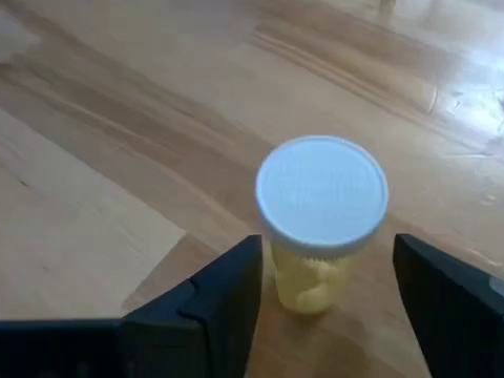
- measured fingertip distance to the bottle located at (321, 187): 0.048 m
